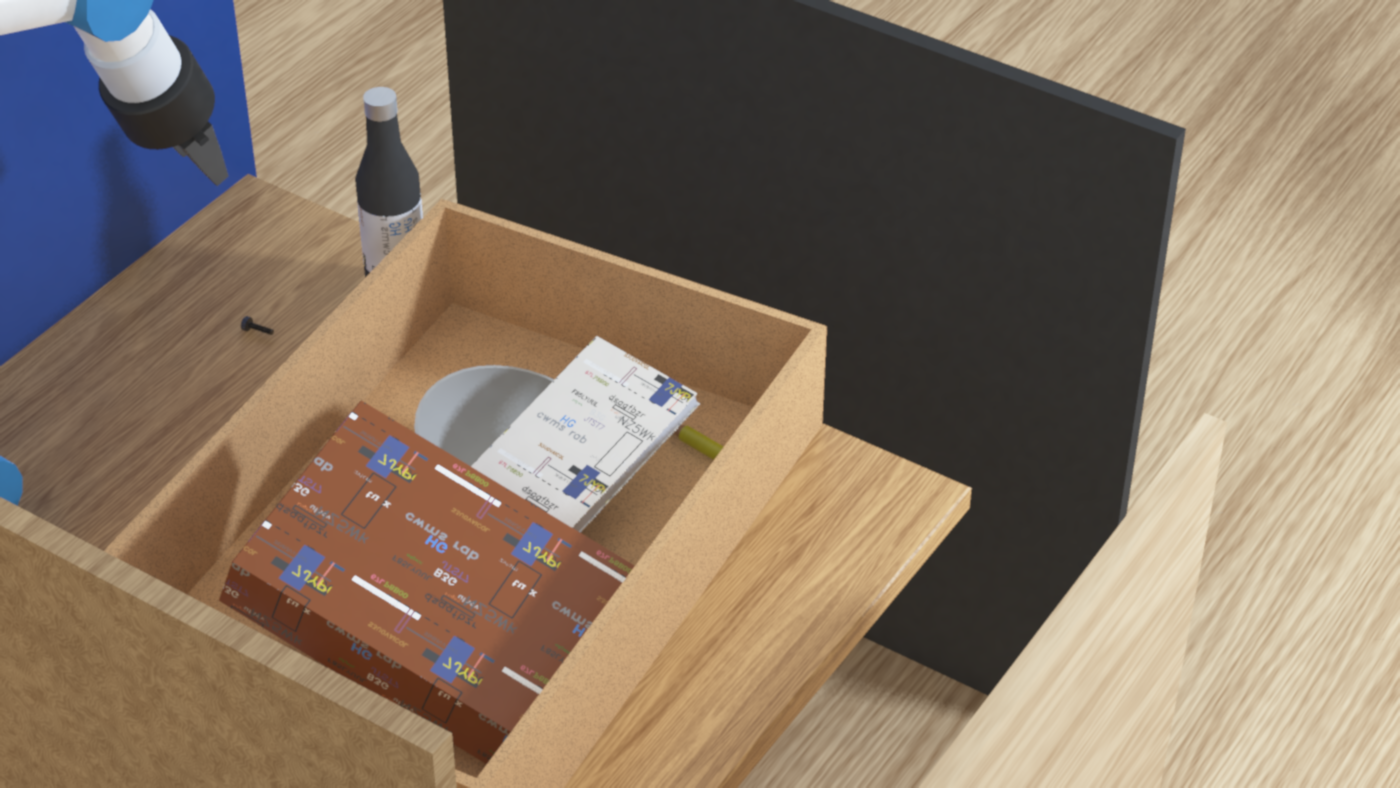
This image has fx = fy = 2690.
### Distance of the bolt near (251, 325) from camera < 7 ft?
Nope

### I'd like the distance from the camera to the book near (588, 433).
That's 7.7 ft.

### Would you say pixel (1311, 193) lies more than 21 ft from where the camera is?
Nope

